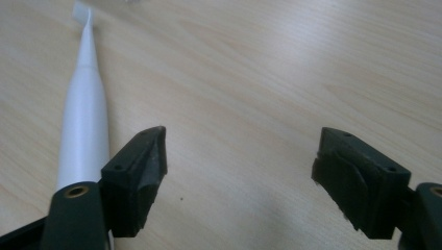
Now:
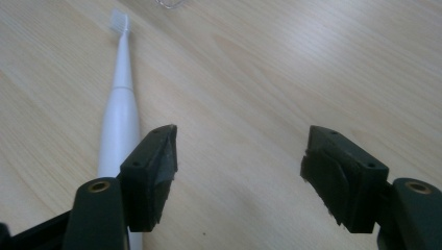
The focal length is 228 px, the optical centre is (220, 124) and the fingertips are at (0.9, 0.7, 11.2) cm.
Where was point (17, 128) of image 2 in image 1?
out of view
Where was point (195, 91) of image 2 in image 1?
[164, 69]
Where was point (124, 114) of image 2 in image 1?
[89, 92]
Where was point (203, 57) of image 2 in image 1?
[170, 39]
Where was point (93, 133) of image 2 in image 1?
[58, 116]
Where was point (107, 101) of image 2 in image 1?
[70, 80]
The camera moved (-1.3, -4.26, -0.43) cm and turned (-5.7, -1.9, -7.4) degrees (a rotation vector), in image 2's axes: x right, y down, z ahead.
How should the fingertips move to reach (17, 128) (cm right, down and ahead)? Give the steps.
Same point in image 1: out of view, so can't triangulate
Depth by eye ≈ 16.4 cm
Right of the camera ≈ -14.8 cm
Down from the camera ≈ 0.3 cm
From the fingertips = (right, down, depth) - fingertips = (-14.8, 0.3, 16.4) - (0.9, 0.7, 11.2) = (-15.7, -0.4, 5.2) cm
Between the fingers? no
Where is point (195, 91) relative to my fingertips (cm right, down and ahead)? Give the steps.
Same point in image 1: (164, 69)
Lens distortion: small
Without the rotation = (164, 69) rotated by (5.7, 1.9, 7.4) degrees = (180, 38)
Parallax in y = 38 - 91 = -53 px
Pixels from centre = 38 - 124 = -86 px
Depth = (focal length × move down - pixels from centre × move ahead) / parallax = (228 × (-4.26) - (-86) × (-0.43)) / (-53) = (-971.28 - 36.98) / (-53) = -1008.26 / (-53) = 19.0 cm
Right of the camera = (x - centre x) × depth / focal length = (195 - 220) × 19.0 / 228 = -2.1 cm
Down from the camera = (y - centre y) × depth / focal length = (91 - 124) × 19.0 / 228 = -2.8 cm
From the fingertips = (right, down, depth) - fingertips = (-2.1, -2.8, 19.0) - (0.9, 0.7, 11.2) = (-3.0, -3.5, 7.8) cm
Between the fingers? no
